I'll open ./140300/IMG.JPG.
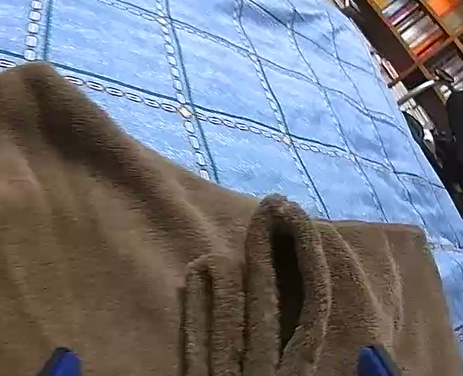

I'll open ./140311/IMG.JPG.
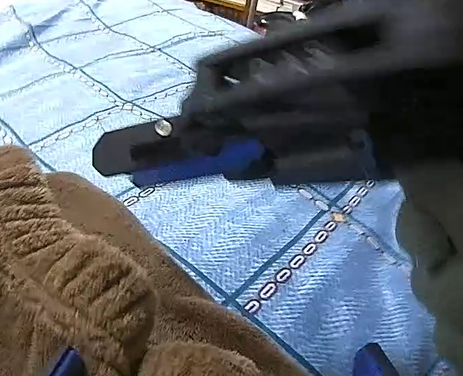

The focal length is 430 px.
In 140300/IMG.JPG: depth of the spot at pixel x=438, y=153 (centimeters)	153.4
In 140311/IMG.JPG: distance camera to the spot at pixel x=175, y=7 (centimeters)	76.6
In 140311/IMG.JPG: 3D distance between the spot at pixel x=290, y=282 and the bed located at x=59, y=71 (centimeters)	40.4
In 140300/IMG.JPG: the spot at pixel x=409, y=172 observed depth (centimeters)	64.7
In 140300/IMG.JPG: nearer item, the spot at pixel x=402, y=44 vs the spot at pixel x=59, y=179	spot at pixel x=59, y=179
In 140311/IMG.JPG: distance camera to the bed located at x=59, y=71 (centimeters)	49.2
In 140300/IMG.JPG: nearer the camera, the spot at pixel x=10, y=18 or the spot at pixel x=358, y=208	spot at pixel x=10, y=18
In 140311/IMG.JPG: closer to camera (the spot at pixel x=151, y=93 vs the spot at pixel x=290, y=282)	spot at pixel x=290, y=282
